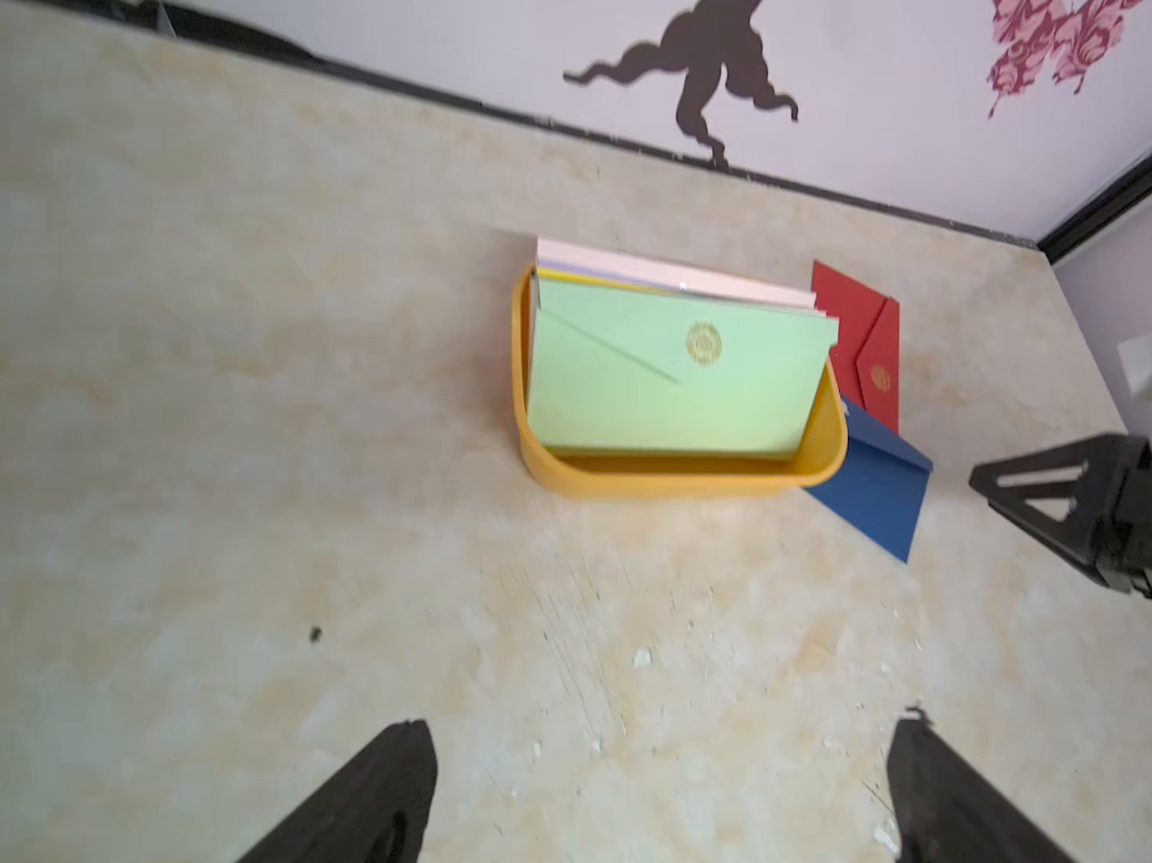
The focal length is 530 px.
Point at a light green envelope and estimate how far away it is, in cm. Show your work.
Position in the image: (655, 369)
Opposite edges: (668, 451), (687, 296)
Apparent span = sqrt((687 - 668)^2 + (451 - 296)^2) = 156 px
True span: about 10.4 cm
Distance from the camera = focal length * true span / apparent span = 530 * 10.4 / 156 = 35.3 cm
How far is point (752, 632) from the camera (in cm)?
38.5
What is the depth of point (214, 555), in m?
0.291
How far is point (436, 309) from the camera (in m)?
0.391
